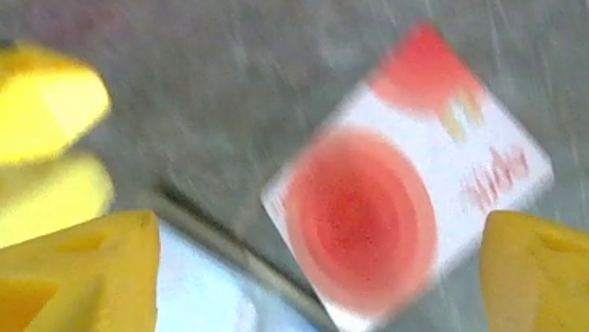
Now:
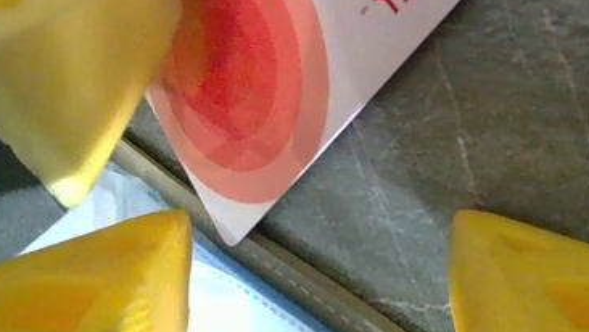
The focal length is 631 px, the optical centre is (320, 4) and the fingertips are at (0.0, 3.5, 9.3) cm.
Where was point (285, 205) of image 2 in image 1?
[399, 325]
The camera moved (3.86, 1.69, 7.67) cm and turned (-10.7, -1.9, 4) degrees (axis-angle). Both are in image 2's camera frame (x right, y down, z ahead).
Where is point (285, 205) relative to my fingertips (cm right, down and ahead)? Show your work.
Match in image 1: (399, 325)
Lens distortion: small
Without the rotation = (399, 325) rotated by (10.7, 1.9, -4) degrees = (431, 183)
Disparity in x = 431 - 285 = 146 px
Pixels from centre = 431 - 320 = 111 px
Depth = (focal length × move right - pixels from centre × move ahead) / disparity = (631 × 3.86 - 111 × 7.67) / 146 = (2435.66 - 851.37) / 146 = 1584.29 / 146 = 10.9 cm
Right of the camera = (x - centre x) × depth / focal length = (285 - 320) × 10.9 / 631 = -0.6 cm
Down from the camera = (y - centre y) × depth / focal length = (205 - 4) × 10.9 / 631 = 3.5 cm
From the fingertips = (right, down, depth) - fingertips = (-0.6, 3.5, 10.9) - (0.0, 3.5, 9.3) = (-0.6, 0.0, 1.6) cm
Would closing now pinch that exact spot? maybe
